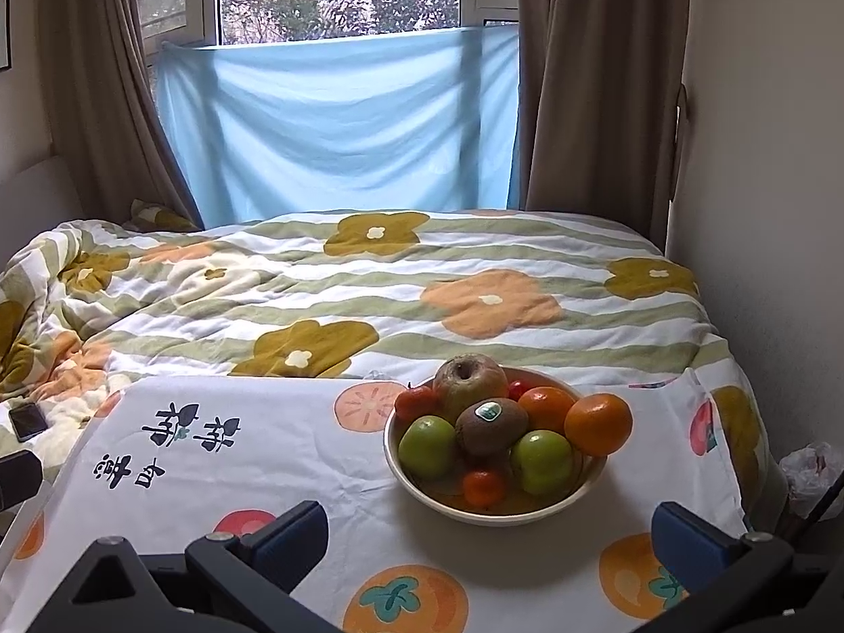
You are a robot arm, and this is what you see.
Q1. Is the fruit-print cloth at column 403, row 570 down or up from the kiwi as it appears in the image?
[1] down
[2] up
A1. 1

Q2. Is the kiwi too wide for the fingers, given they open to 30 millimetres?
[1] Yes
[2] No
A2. 1

